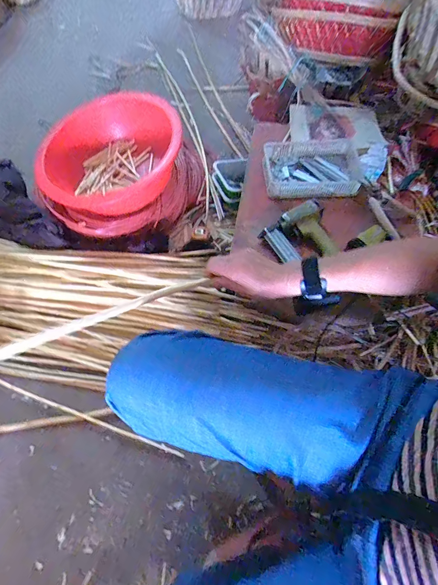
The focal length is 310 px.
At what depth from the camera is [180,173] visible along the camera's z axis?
1050mm

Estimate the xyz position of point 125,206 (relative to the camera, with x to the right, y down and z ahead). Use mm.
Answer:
(-285, -262, 946)

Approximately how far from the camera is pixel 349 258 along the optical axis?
1.437ft

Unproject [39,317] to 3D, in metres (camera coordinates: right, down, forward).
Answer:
(-0.492, 0.068, 0.855)

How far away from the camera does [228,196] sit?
3.291 ft

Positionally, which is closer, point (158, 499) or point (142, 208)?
point (158, 499)

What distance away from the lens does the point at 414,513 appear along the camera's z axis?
30.0 cm

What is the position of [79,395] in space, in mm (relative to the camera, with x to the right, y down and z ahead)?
(-353, 261, 789)

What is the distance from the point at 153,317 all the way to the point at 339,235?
1.673ft

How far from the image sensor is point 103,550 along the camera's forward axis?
0.67 meters

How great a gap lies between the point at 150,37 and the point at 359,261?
190.5 centimetres

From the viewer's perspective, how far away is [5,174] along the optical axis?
1.00m

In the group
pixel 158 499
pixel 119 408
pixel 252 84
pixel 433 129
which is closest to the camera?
pixel 119 408

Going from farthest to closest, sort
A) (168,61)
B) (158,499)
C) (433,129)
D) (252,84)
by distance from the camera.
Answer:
(168,61), (252,84), (433,129), (158,499)

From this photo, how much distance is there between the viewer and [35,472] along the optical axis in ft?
2.41

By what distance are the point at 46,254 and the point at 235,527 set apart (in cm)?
83.4

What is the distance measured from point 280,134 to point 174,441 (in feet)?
3.21

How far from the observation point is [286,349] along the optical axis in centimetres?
86.2

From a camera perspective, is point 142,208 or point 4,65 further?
point 4,65

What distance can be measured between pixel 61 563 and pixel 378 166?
120.0cm

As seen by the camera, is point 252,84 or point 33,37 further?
point 33,37

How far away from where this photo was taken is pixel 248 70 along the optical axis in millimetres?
1100

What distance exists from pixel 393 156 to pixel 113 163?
849 millimetres
